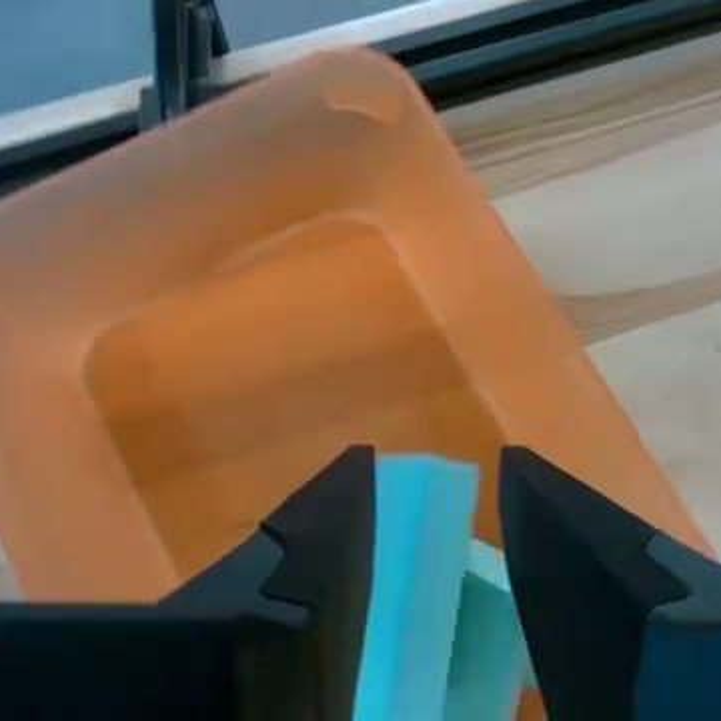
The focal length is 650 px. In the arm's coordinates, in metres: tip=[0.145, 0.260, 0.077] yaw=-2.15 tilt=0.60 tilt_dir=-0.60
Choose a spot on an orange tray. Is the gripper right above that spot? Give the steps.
Orange tray: at (5, 321)
Spot straight below the gripper: (417, 505)
Offset right in the image ≈ -0.112 m
Offset up in the image ≈ 0.046 m
Image right, in the arm's axes = (cos(yaw), sin(yaw)) = (cos(-2.15), sin(-2.15)) = (-0.547, -0.837)
Image up, in the arm's axes = (-sin(yaw), cos(yaw)) = (0.837, -0.547)
Move = offset right * image right + offset up * image up = -0.112 * (-0.547, -0.837) + 0.046 * (0.837, -0.547) = (0.100, 0.069) m
Goal = tip + move = (0.145, 0.260) + (0.100, 0.069) = (0.245, 0.329) m
Distance to move = sqrt(0.100^2 + 0.069^2) = 0.121 m
Lined up (within 0.02 m)? 0.121 >= 0.02, so no
